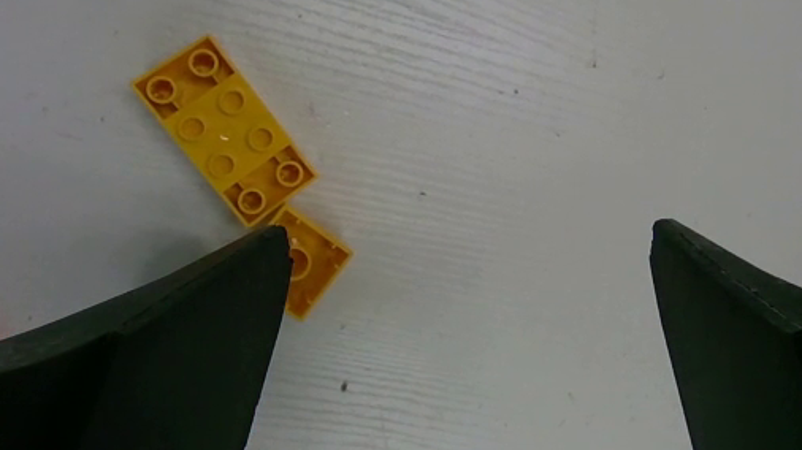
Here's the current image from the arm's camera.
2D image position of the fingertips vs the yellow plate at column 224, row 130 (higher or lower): Lower
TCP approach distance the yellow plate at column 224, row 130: 0.066 meters
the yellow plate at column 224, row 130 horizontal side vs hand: Left
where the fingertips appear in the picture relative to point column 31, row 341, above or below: Above
